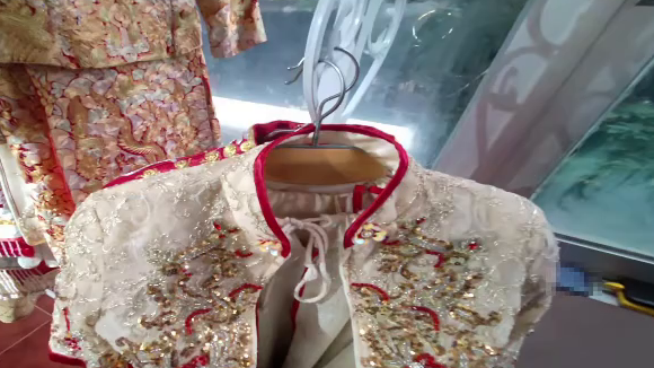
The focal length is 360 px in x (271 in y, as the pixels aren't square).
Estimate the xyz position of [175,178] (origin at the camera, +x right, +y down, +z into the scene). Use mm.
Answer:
(-122, -7, 274)

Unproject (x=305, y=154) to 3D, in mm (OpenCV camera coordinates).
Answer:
(-20, -32, 300)

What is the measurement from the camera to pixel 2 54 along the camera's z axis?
294 millimetres

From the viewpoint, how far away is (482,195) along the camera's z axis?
1.151 ft

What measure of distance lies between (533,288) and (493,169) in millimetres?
383

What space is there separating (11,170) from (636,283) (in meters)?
1.047

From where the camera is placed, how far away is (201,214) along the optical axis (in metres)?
0.284

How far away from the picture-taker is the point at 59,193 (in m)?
0.433

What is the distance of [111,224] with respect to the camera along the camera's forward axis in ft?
0.840

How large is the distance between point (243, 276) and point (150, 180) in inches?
5.75

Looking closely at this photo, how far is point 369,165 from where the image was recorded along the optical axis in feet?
1.060

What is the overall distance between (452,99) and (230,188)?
0.508 m

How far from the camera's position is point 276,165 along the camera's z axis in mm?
305

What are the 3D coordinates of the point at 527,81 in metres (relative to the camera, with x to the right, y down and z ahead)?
(0.261, -0.187, 0.613)

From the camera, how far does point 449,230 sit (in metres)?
0.350

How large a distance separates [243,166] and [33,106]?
0.315 m

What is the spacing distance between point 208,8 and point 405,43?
0.316 metres

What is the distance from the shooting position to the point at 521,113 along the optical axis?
0.640m
